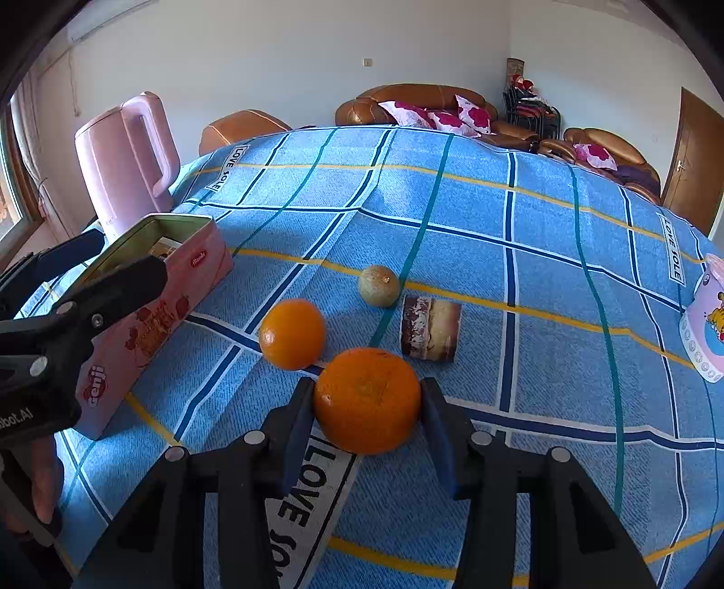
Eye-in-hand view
Prompt: How much further away from here is the spot at (310, 478) than the spot at (535, 458)?
Response: Roughly 43 millimeters.

Prompt: Taking depth into account, what's the distance between the spot at (408, 359) and the spot at (501, 353)?
Response: Roughly 55 millimeters.

Prompt: Report the depth value at the spot at (501, 353).
Response: Roughly 145 millimeters.

